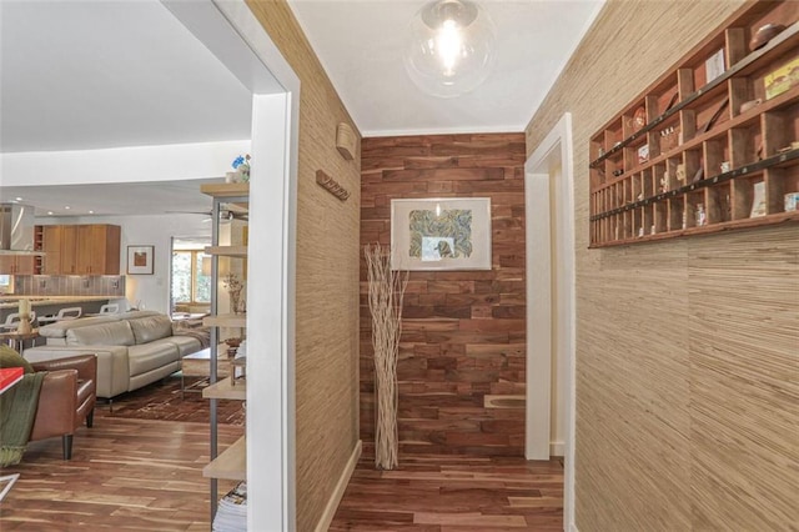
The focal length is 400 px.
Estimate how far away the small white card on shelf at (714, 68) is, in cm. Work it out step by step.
Endpoints: (722, 48), (706, 83)
Real size ≈ 9.5 cm
Apparent size = √((722 - 706)² + (83 - 48)²) = 38 px
Depth = focal length × real size / apparent size = 400 × 9.5 / 38 = 100.0 cm
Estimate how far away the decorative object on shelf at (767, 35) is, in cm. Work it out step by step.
Endpoints: (750, 49), (782, 23)
Real size ≈ 8.4 cm
Apparent size = √((782 - 750)² + (49 - 23)²) = 41 px
Depth = focal length × real size / apparent size = 400 × 8.4 / 41 = 82.0 cm
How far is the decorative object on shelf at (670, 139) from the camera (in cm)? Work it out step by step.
Endpoints: (669, 126), (669, 150)
Real size ≈ 7.1 cm
Apparent size = 150 - 126 = 24 px
Depth = focal length × real size / apparent size = 400 × 7.1 / 24 = 118.3 cm
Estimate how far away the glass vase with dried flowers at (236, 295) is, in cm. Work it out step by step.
Endpoints: (234, 273), (235, 313)
Real size ≈ 21.9 cm
Apparent size = √((235 - 234)² + (313 - 273)²) = 40 px
Depth = focal length × real size / apparent size = 400 × 21.9 / 40 = 219.0 cm
